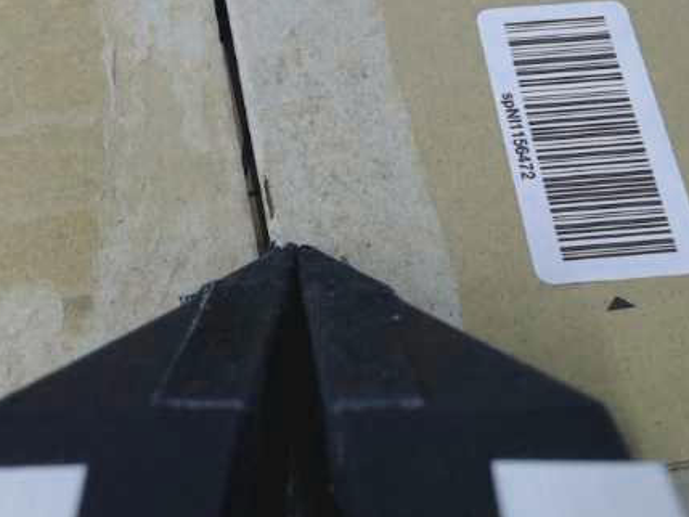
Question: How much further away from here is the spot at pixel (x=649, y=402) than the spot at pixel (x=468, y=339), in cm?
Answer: My estimate is 3.7 cm.

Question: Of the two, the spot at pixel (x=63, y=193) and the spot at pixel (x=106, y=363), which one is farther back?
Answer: The spot at pixel (x=63, y=193).

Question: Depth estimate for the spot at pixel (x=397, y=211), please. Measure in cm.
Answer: Maybe 16.7 cm.

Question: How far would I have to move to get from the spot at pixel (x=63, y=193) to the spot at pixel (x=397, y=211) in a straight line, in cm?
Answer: ~5.5 cm

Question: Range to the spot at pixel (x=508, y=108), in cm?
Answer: Approximately 17.8 cm.

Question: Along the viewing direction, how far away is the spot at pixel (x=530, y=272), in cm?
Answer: Close to 16.3 cm.

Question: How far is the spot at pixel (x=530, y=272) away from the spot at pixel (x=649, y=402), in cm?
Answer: My estimate is 2.6 cm.

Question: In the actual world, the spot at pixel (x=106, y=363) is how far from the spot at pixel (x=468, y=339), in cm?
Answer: Around 3.9 cm.

